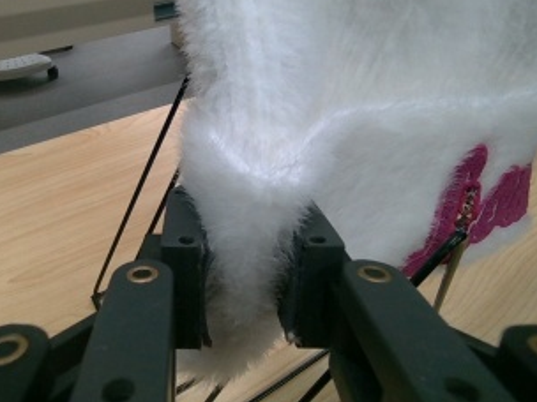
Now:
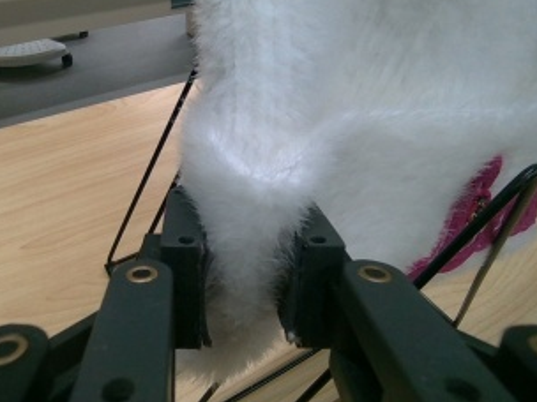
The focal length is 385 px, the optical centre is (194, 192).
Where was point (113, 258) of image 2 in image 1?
[99, 289]
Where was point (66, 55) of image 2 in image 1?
[52, 68]
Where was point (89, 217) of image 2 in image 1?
[75, 248]
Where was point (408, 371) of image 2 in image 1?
on the gripper
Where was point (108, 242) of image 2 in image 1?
[94, 273]
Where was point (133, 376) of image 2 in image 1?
on the gripper
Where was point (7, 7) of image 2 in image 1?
out of view
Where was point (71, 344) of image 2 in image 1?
on the gripper
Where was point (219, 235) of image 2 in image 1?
moved
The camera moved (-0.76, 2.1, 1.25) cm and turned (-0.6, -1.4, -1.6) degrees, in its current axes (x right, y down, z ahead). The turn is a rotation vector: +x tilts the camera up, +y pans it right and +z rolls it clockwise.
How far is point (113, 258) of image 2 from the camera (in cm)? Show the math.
Match in image 1: (99, 289)
Lens distortion: small
With the camera's turn undone = (99, 289) rotated by (0.6, 1.4, 1.6) degrees = (107, 282)
Shift in y = 282 - 258 = 24 px
Pixels from centre = 282 - 192 = 90 px
Depth = (focal length * move down - pixels from centre * move ahead) / shift = (385 * 2.1 - 90 * 1.25) / 24 = (808.5 - 112.5) / 24 = 696 / 24 = 29.0 cm
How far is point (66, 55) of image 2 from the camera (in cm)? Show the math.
Match in image 1: (52, 68)
Lens distortion: small
With the camera's turn undone = (52, 68) rotated by (0.6, 1.4, 1.6) degrees = (66, 61)
Shift in y = 61 - 55 = 6 px, too small to triangulate
Estimated depth ~ 180.2 cm
